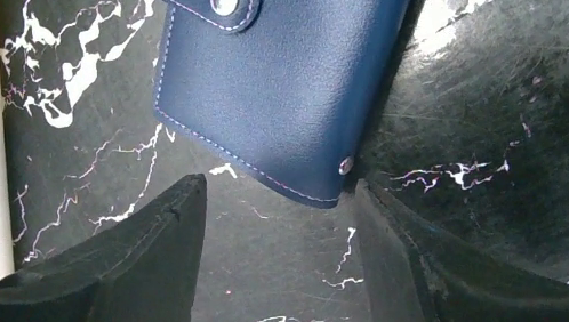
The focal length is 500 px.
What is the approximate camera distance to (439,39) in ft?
0.457

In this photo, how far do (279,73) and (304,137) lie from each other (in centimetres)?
2.1

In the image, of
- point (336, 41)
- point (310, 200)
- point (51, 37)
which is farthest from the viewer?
point (51, 37)

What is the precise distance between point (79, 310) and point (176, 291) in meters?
0.053

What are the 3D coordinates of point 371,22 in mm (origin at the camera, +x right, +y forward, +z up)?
(24, 132, 38)

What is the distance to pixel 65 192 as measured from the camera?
0.244m

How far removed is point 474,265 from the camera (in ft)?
0.269

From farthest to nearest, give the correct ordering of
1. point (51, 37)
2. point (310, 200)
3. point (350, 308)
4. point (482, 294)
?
point (51, 37), point (350, 308), point (310, 200), point (482, 294)

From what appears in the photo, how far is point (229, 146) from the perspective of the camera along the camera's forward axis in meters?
0.164

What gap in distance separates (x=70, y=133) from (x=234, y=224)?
0.096 metres

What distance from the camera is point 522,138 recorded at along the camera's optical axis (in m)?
0.136

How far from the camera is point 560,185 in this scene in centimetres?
13.4

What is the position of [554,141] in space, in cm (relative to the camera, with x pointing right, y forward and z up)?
(7.3, 13.2, 0.5)

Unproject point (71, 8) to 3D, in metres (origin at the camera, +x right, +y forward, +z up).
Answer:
(-0.092, 0.210, 0.066)

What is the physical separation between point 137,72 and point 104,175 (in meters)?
0.055

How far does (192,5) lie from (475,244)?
4.54 inches

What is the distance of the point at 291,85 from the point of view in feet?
0.481

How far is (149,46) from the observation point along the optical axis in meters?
0.193

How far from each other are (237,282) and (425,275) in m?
0.134

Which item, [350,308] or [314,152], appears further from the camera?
[350,308]

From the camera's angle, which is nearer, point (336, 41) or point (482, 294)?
point (482, 294)

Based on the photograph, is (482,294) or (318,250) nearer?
(482,294)

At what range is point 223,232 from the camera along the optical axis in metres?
0.200
